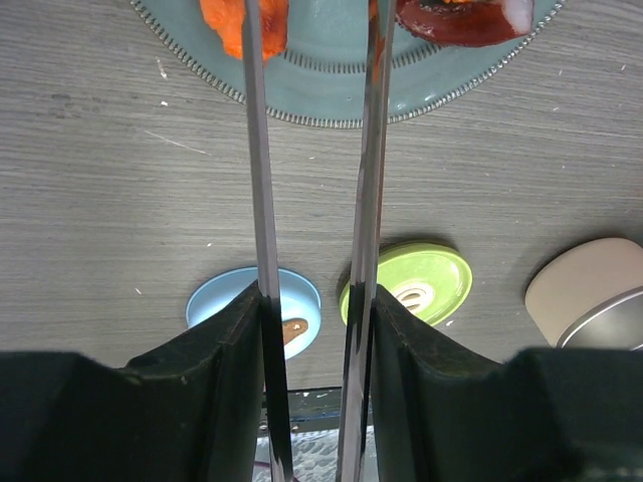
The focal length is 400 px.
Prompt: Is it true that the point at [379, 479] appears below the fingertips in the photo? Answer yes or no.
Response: yes

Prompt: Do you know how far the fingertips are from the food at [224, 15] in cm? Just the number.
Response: 11.4

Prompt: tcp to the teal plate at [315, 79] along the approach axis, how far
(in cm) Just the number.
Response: 10.3

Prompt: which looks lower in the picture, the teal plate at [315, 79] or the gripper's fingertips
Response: the gripper's fingertips

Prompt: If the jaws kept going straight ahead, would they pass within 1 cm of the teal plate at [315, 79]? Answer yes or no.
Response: no

